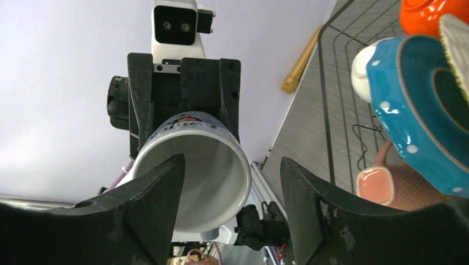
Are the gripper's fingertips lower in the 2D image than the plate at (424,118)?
Yes
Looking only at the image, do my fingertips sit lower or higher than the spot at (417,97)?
Lower
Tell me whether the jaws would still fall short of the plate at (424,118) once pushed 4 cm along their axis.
Yes
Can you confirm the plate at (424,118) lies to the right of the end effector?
Yes
